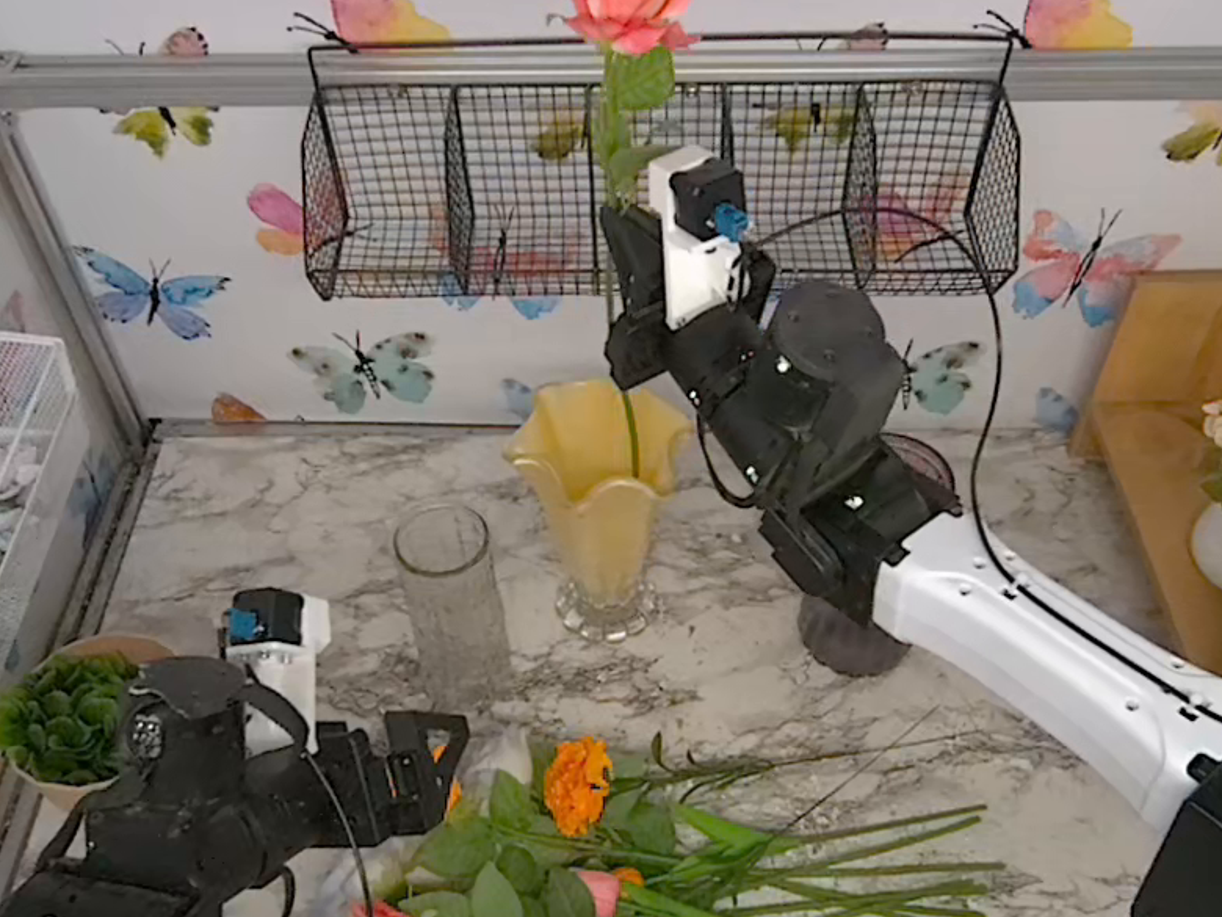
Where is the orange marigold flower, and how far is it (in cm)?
(578, 775), 88.0 cm
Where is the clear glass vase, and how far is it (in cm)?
(444, 549), 95.5 cm
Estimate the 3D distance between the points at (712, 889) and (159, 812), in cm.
45.6
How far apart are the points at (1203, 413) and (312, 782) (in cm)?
72.8
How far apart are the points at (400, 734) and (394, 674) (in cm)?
41.1
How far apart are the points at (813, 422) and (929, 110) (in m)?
0.485
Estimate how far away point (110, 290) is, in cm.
113.9
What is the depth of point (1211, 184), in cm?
104.3
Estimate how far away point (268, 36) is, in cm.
95.7
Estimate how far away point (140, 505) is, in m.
1.182
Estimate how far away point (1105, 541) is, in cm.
114.6
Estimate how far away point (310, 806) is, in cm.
62.4
